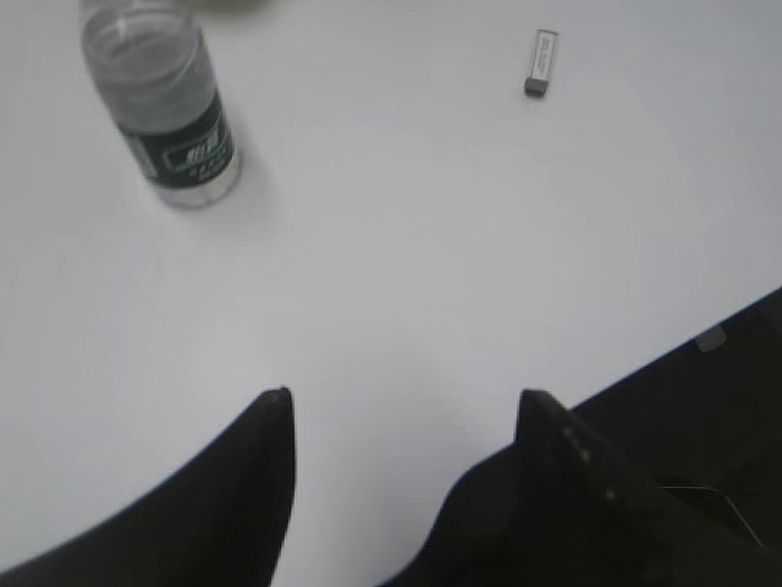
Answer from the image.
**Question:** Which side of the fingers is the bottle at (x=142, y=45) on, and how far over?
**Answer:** 11.8 cm to the left

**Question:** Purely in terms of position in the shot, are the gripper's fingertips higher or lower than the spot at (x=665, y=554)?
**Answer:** higher

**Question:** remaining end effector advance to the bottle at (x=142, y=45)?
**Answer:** around 19.7 cm

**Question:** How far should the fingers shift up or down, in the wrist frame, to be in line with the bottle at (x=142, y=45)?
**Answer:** 7.3 cm up

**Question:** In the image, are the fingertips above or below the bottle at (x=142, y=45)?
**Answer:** below

